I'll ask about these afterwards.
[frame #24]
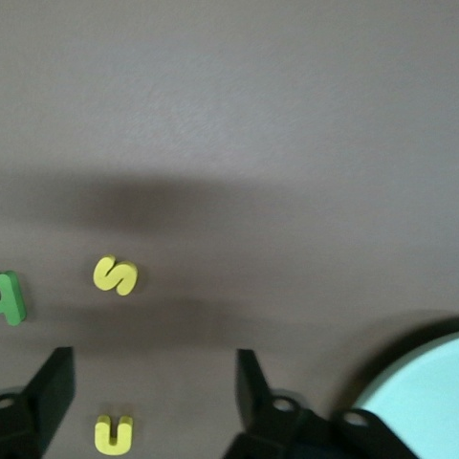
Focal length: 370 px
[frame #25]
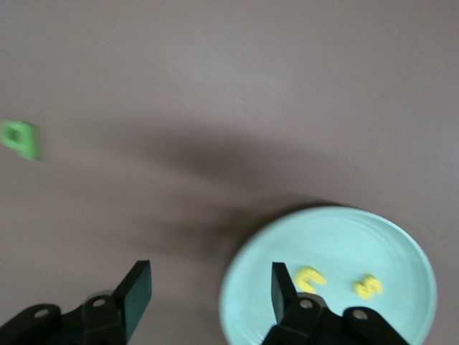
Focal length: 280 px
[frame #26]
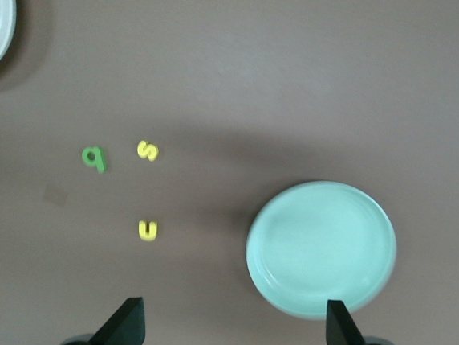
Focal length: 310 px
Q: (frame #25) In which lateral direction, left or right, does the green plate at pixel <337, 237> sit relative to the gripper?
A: right
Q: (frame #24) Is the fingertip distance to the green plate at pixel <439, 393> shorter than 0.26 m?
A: yes
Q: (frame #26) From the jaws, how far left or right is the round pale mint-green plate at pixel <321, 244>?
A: 0.100 m right
